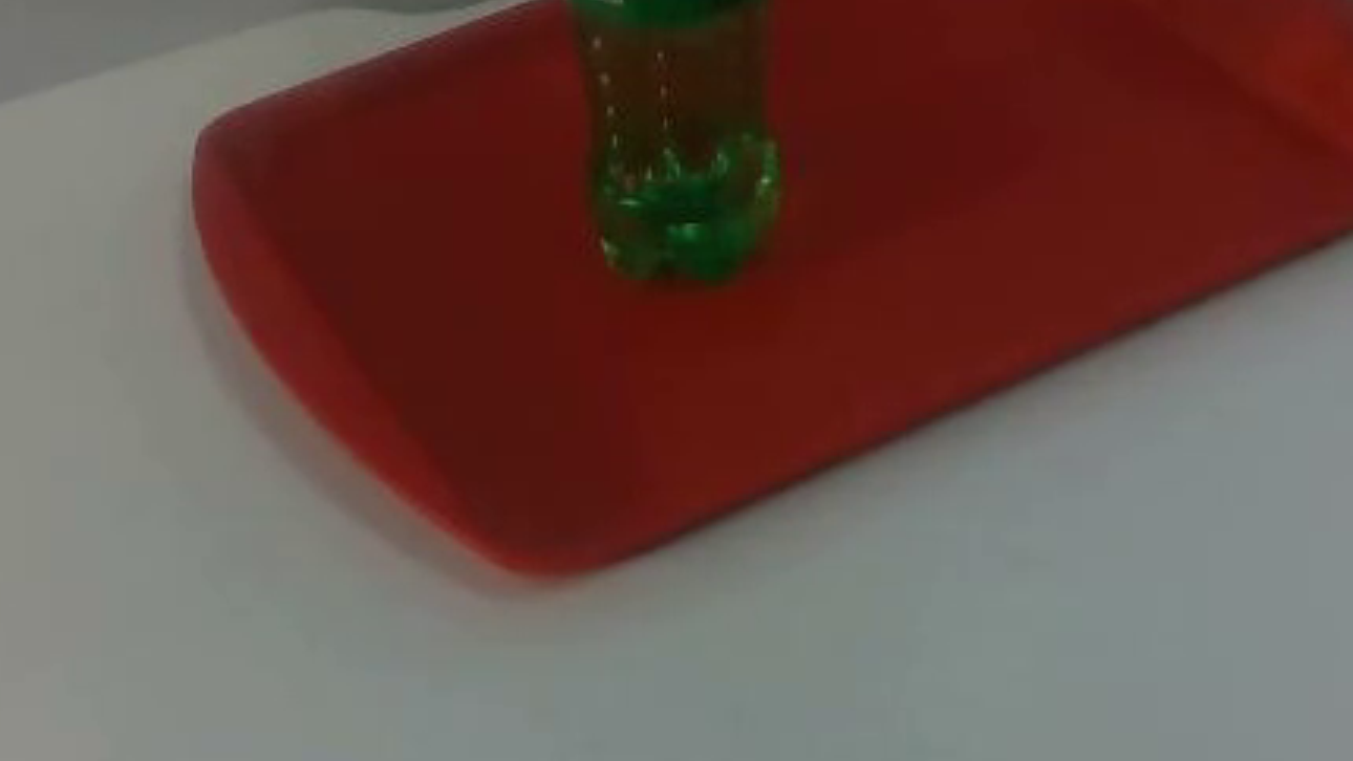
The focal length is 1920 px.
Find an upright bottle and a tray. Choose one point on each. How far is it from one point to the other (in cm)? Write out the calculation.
Upright bottle: at (678, 70), depth ≈ 55.7 cm
Tray: at (1068, 161), depth ≈ 64.8 cm
Gap across the image ≈ 13.1 cm
Depth gap = 64.8 - 55.7 = 9.1 cm
Distance = √(gap across the image² + depth gap²) = √(13.1² + 9.1²) = 16.0 cm
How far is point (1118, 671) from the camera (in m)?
0.510
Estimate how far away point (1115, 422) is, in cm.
57.2
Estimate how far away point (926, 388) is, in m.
0.578
